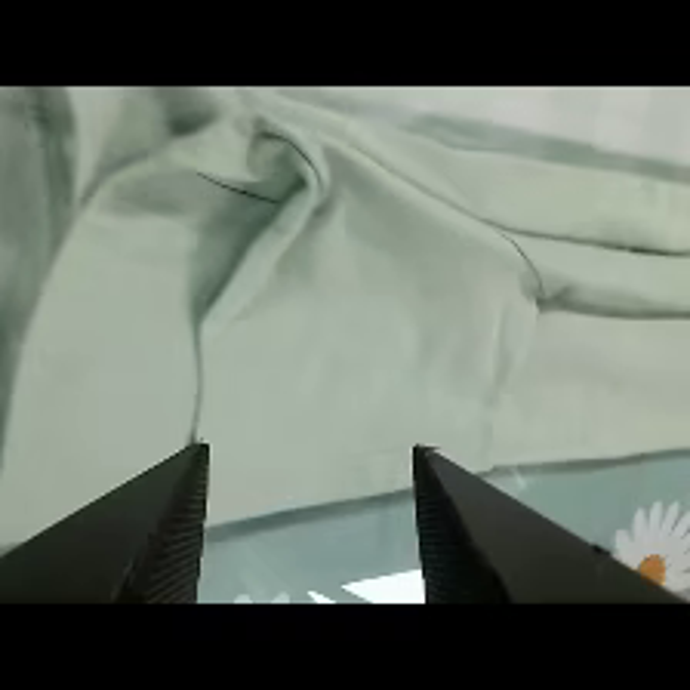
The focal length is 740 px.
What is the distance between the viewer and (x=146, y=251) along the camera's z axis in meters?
0.29

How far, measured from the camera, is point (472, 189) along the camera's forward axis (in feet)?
1.23

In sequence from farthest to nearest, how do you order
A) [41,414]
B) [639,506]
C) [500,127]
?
[639,506] → [500,127] → [41,414]

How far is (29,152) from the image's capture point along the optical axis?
265 millimetres

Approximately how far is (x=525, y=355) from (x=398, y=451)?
0.317 feet

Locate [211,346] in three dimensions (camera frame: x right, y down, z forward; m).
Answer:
(-0.047, -0.004, 0.316)

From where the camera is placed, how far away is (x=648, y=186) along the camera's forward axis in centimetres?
44.4

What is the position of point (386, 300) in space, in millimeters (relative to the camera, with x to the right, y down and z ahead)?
(32, -28, 360)

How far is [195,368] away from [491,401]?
17.7cm

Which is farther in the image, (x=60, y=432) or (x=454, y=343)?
(x=454, y=343)

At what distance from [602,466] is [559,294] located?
0.12 meters

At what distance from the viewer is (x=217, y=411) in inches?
12.75

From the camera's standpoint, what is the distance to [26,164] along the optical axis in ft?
0.87

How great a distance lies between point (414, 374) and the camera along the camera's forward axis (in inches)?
14.88

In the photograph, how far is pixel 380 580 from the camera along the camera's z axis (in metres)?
0.39

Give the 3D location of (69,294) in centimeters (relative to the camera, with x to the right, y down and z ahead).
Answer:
(-9.6, -2.4, 28.1)

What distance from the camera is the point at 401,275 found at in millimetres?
362

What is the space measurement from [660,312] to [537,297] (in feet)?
0.37

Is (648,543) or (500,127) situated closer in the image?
(500,127)

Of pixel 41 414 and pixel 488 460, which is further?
pixel 488 460

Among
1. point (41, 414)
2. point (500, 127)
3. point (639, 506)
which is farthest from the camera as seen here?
point (639, 506)

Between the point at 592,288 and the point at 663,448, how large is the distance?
0.466ft

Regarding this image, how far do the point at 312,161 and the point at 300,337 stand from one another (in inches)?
3.07
